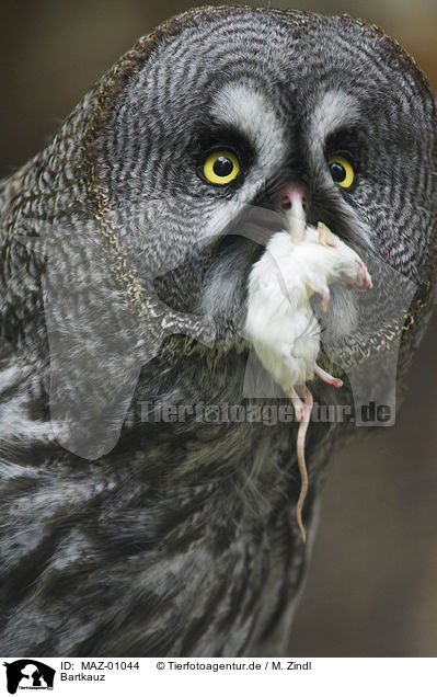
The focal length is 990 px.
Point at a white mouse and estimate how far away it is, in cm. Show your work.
Pixel: (295, 315)
Opposite edges: (298, 196), (305, 538)
Size in pixels = sqrt((305 - 298)^2 + (538 - 196)^2) = 342 px
Real size ≈ 17.0 cm
Distance = focal length * real size / size in pixels = 990 * 17.0 / 342 = 49.2 cm
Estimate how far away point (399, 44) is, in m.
0.52
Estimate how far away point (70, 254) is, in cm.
51.5
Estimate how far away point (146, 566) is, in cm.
53.3
